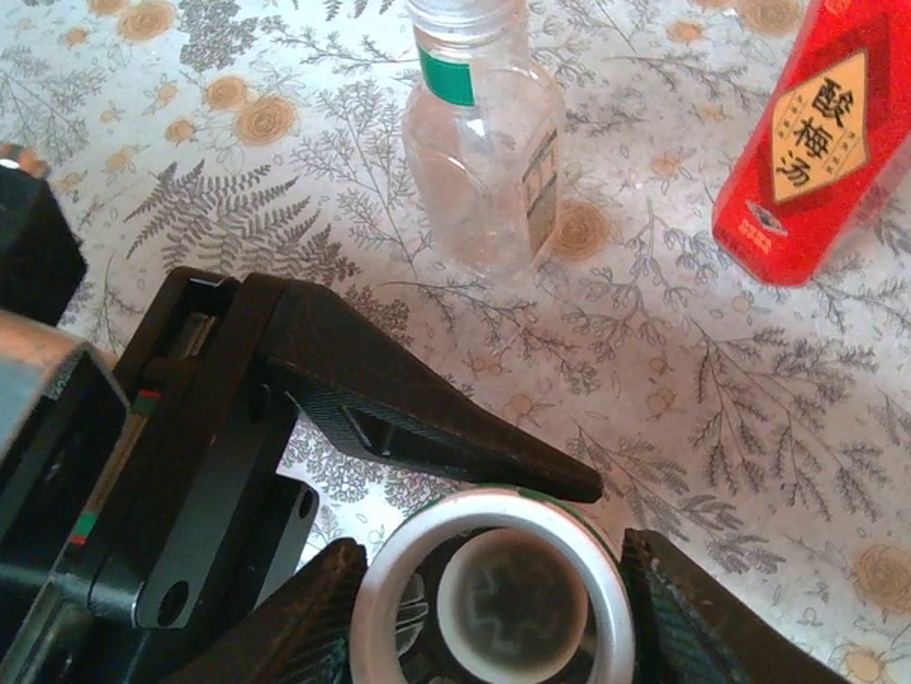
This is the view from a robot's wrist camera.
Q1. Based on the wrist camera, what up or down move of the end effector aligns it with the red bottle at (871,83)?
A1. Up 6.9cm

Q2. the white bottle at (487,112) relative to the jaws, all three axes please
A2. Left 0.2cm, up 5.8cm, forward 16.4cm

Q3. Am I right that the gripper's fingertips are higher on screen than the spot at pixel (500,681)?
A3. Yes

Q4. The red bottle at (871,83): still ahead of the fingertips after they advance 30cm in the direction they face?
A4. No

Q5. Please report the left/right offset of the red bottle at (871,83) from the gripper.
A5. Right 12.3cm

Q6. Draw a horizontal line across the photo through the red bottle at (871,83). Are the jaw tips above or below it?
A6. Below

